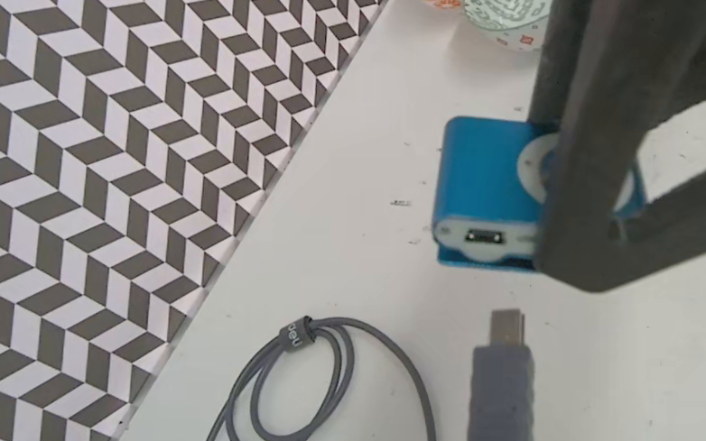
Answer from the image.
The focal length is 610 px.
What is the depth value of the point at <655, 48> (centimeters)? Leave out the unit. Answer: 6.4
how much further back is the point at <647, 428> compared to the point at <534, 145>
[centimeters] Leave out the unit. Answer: 17.6
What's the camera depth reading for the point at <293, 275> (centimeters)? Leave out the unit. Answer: 49.7
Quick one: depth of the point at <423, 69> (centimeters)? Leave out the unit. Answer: 53.8
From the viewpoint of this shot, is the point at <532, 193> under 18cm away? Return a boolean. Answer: True
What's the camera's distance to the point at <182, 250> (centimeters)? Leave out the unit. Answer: 56.2
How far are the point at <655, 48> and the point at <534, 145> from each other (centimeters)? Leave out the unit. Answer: 4.8
